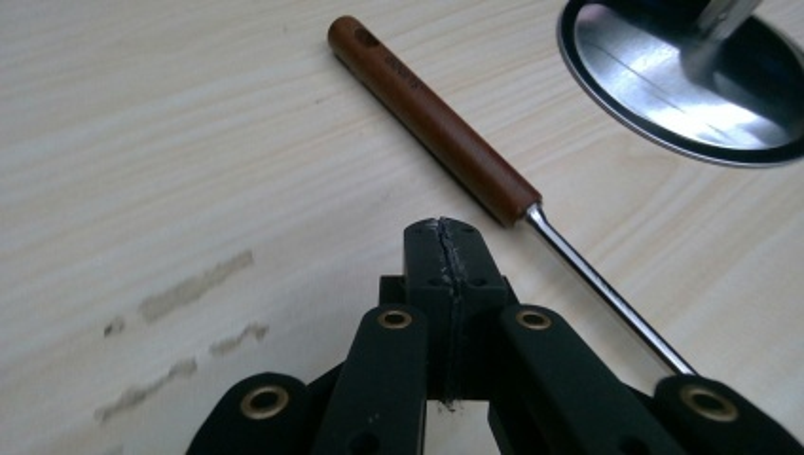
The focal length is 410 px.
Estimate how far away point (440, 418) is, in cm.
12.3
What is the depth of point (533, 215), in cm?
15.5
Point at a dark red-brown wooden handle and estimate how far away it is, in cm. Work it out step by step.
Pixel: (503, 192)
Endpoints: (415, 133), (444, 104)
Apparent span = sqrt((444 - 415)^2 + (133 - 104)^2) = 41 px
True span ≈ 1.7 cm
Depth = focal length * true span / apparent span = 410 * 1.7 / 41 = 17.0 cm
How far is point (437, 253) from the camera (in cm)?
8.8
